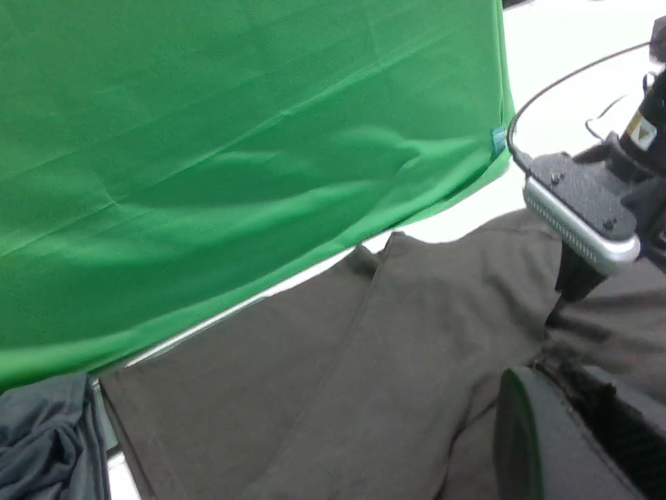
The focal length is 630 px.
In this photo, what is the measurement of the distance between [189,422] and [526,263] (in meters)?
0.377

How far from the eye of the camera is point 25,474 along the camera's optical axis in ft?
1.578

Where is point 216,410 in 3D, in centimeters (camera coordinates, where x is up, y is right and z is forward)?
(-14.2, -10.2, 54.8)

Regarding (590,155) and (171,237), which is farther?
(171,237)

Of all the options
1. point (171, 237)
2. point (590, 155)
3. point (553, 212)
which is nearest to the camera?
point (553, 212)

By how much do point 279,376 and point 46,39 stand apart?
348mm

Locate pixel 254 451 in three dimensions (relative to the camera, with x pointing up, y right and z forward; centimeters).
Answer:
(-16.4, -6.4, 50.6)

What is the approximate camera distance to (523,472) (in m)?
0.102

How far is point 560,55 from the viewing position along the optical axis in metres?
1.223

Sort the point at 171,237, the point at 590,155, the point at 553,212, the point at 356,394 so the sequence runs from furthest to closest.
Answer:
the point at 171,237 → the point at 356,394 → the point at 590,155 → the point at 553,212

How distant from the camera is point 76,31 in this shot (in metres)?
0.524

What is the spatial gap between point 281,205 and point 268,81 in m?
0.134

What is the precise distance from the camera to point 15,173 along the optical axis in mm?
533

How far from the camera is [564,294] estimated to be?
519 mm

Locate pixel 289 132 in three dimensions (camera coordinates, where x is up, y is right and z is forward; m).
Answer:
(0.126, -0.047, 0.674)

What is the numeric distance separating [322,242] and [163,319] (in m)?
0.205

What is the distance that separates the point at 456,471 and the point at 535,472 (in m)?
0.395

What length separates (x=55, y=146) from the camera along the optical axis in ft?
1.786

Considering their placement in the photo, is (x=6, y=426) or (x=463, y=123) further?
(x=463, y=123)

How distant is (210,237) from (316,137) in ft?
0.531

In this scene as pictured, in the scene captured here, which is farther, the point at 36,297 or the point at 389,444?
the point at 36,297

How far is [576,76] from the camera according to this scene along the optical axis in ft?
3.619

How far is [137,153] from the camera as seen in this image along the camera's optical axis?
1.929 ft
